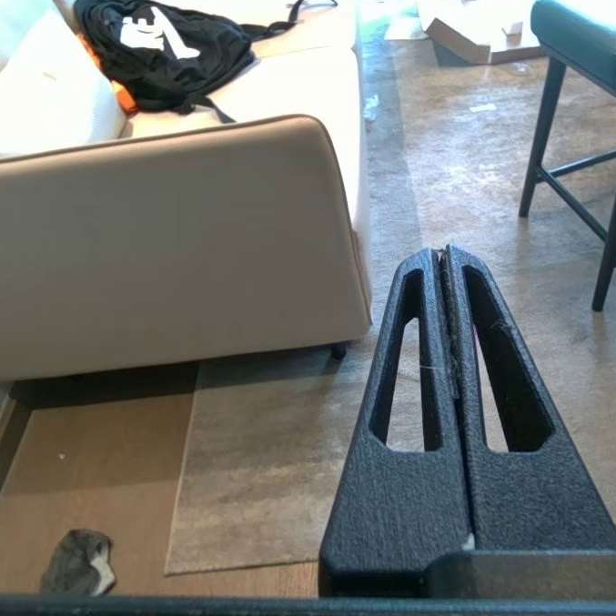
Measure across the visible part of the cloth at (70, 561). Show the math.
Actual span: about 11.3 cm
Edge pixels: (49, 561), (111, 562)
Span in pixels = sqrt((111 - 49)^2 + (562 - 561)^2) = 62 px
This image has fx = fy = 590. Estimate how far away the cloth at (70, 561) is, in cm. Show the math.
Depth = focal length * actual span / span in pixels = 590 * 11.3 / 62 = 107.5 cm
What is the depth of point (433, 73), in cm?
211.1
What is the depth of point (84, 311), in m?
1.101
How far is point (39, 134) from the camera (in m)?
1.042
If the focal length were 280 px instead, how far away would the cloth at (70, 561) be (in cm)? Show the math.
Depth = focal length * actual span / span in pixels = 280 * 11.3 / 62 = 51.0 cm
